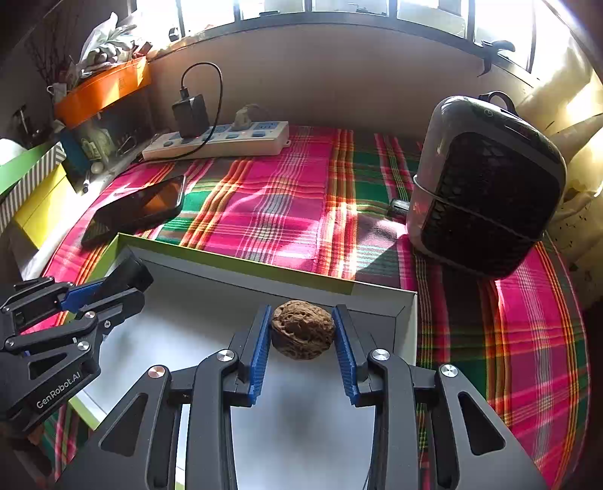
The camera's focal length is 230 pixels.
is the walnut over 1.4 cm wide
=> yep
